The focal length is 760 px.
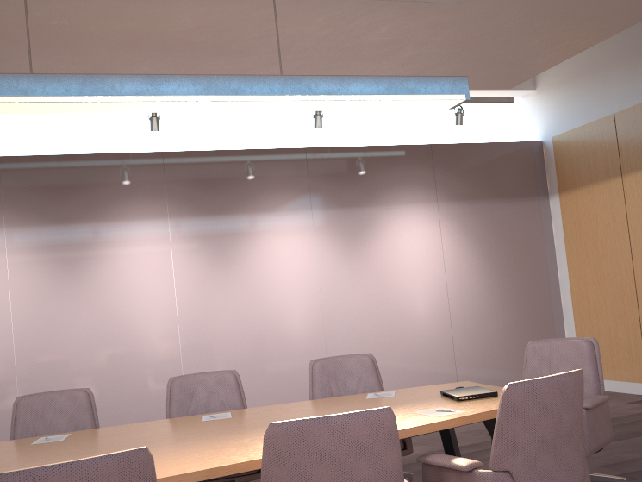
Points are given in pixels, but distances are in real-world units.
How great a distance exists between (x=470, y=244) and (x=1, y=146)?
17.1 ft

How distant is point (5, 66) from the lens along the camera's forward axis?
16.6 feet

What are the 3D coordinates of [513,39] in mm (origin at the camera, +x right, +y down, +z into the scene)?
(1395, -1463, 5583)

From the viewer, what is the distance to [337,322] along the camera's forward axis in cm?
831

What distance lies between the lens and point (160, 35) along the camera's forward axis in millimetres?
4799

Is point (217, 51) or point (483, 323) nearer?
point (217, 51)

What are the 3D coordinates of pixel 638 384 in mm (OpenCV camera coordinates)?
(3418, 1542, 8199)

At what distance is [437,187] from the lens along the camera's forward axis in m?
8.92

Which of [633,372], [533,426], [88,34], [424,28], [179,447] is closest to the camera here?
[533,426]

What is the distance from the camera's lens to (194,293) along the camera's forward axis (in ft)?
25.7

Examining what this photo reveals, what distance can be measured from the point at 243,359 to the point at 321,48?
372 centimetres

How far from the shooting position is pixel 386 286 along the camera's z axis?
856 cm

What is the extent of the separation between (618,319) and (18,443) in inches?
257

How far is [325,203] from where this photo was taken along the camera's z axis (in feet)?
27.6

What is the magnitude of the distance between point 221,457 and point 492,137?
7317 mm

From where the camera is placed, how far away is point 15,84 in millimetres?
3535

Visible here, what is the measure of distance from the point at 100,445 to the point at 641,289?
622cm

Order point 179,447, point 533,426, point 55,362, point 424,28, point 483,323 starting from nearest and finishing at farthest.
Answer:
point 533,426 < point 179,447 < point 424,28 < point 55,362 < point 483,323

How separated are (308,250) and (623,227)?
3.41 meters

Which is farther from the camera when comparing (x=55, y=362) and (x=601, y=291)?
(x=601, y=291)

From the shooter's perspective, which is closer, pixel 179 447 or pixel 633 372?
pixel 179 447

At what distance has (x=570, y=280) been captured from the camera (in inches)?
360

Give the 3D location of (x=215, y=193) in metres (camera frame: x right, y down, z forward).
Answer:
(-1.11, -0.49, 8.01)
